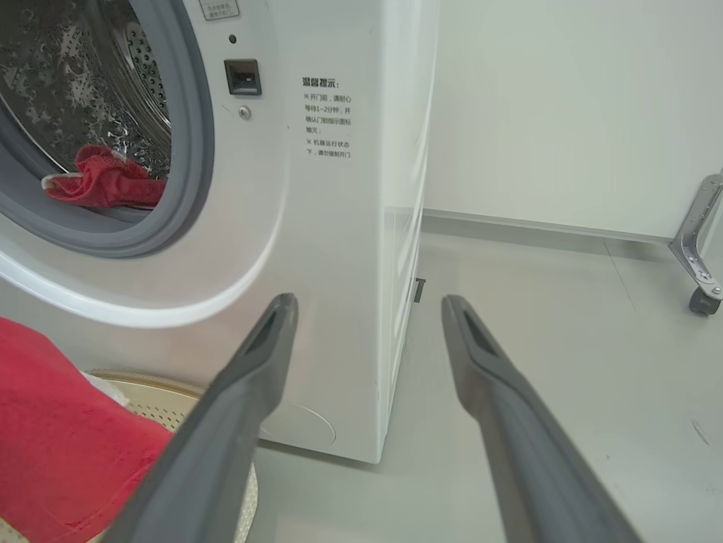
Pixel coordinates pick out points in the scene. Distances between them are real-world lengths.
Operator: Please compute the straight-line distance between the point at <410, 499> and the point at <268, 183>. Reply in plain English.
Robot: It's about 40.4 cm.
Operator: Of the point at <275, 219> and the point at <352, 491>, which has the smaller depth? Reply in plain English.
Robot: The point at <275, 219> is closer.
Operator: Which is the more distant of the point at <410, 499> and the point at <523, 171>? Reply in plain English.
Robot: the point at <523, 171>
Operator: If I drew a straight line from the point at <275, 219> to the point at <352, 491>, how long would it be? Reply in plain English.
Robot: About 35.9 cm apart.
